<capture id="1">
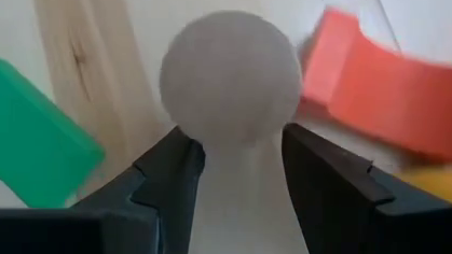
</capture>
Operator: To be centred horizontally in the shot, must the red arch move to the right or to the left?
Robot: left
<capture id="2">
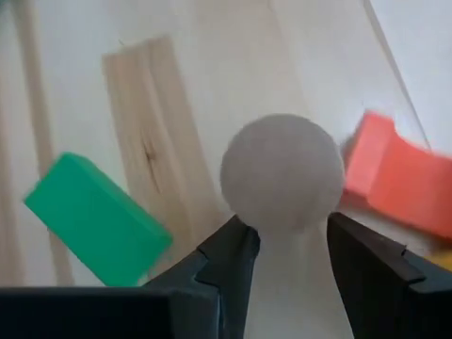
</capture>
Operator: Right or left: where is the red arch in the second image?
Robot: right
